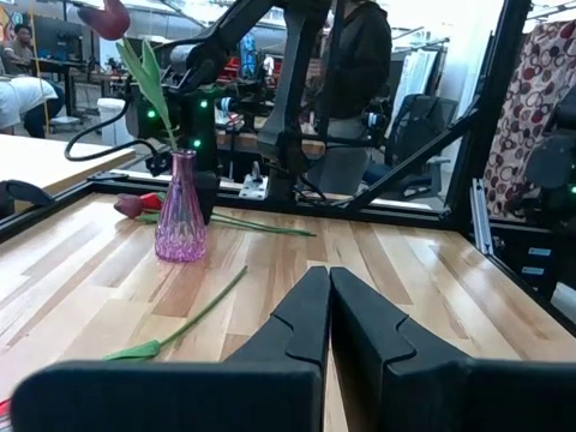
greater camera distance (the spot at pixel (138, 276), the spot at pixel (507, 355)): spot at pixel (138, 276)
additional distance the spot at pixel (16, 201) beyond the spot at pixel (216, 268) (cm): 10.3
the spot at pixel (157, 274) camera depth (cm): 49.6
